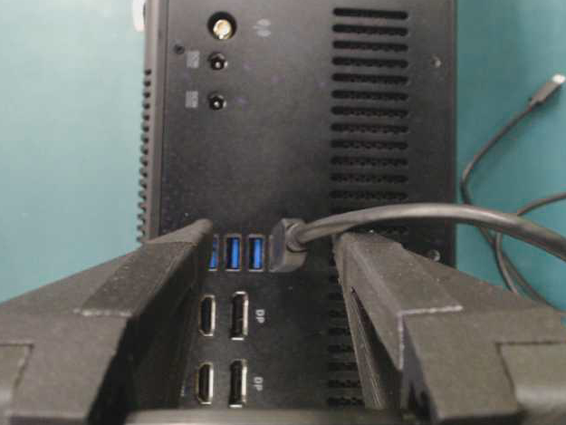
- Identify the one closer to the camera: the PC box @ column 294, row 104 or pixel column 29, row 222.
= PC box @ column 294, row 104
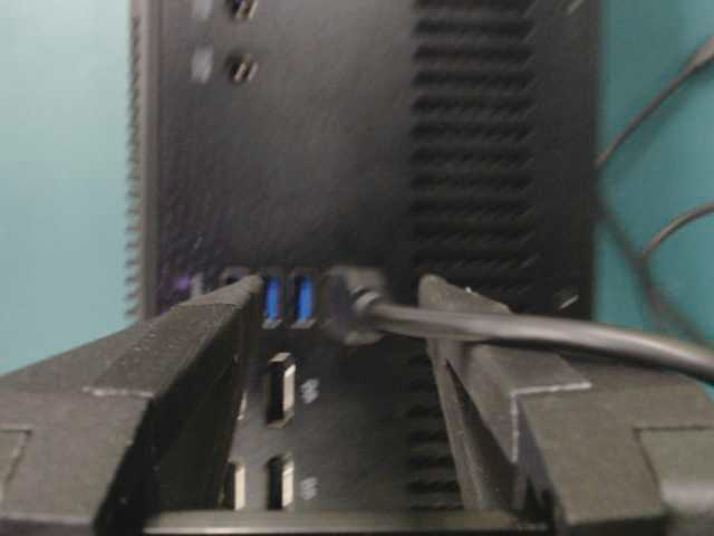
- Identify the one closer to the camera: the black vented PC box @ column 335, row 135 or pixel column 652, row 181.
= black vented PC box @ column 335, row 135
